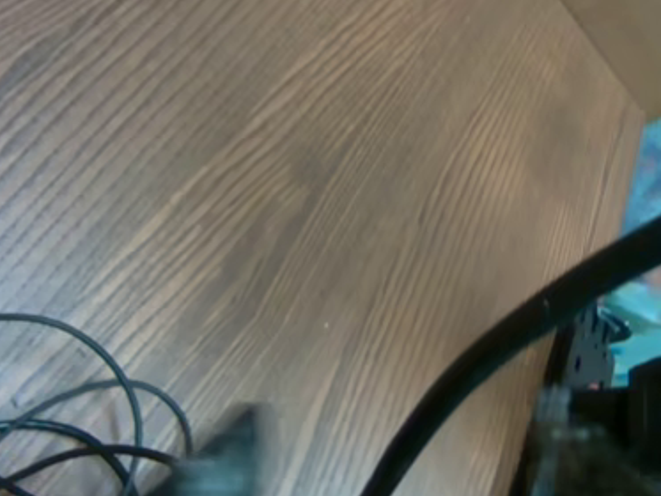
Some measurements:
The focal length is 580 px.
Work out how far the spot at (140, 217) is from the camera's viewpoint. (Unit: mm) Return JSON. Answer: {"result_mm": 386}
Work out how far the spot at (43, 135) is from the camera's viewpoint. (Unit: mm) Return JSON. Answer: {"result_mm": 368}
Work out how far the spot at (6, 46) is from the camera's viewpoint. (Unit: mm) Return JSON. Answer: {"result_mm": 371}
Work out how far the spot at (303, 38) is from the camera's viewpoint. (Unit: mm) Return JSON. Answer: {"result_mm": 497}
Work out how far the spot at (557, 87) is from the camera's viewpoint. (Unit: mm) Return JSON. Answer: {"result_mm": 702}
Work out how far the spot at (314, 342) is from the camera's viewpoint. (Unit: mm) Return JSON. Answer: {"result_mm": 428}
